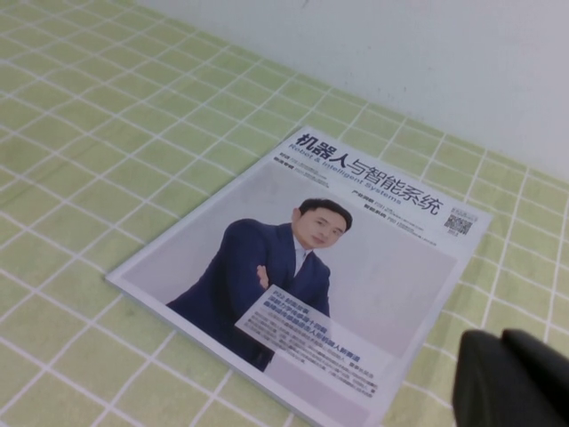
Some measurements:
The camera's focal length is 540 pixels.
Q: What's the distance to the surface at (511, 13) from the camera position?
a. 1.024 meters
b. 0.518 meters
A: b.
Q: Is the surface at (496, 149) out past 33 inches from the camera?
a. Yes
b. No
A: b.
